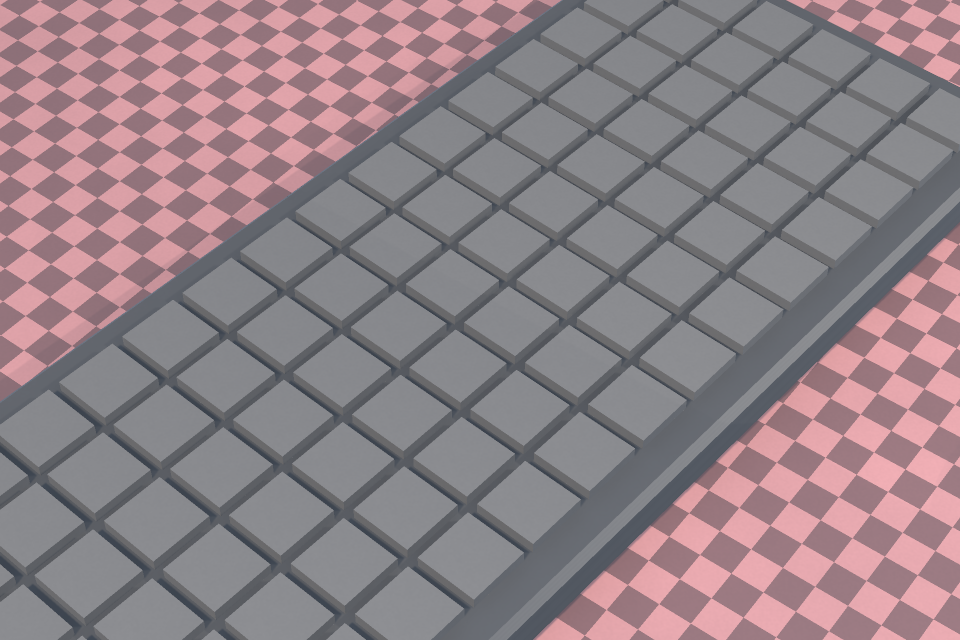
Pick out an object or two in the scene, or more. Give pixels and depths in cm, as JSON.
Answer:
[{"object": "keyboard", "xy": [479, 337], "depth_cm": 43.6}]

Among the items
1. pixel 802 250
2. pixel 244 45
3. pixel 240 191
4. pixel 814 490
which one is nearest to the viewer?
pixel 814 490

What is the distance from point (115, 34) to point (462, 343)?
0.562ft

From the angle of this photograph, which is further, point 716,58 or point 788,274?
point 716,58

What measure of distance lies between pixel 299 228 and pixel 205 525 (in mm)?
91

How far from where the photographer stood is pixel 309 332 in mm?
434

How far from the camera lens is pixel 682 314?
1.452ft

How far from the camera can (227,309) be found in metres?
0.439

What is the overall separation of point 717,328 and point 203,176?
0.490 ft

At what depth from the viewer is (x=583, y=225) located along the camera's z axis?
0.459 m

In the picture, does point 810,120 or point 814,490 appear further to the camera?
point 810,120

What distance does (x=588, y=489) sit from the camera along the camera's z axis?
403 millimetres

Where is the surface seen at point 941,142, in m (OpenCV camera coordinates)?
(0.121, -0.047, 0.484)

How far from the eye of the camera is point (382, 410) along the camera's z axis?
0.418m

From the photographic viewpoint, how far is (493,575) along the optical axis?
387 millimetres

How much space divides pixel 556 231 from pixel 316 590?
11.8 centimetres

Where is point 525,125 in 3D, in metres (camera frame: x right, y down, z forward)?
(0.012, -0.051, 0.484)

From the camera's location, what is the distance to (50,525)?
1.298ft
